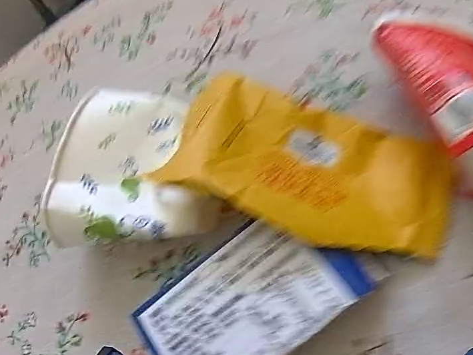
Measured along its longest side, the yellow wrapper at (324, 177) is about 13 centimetres.
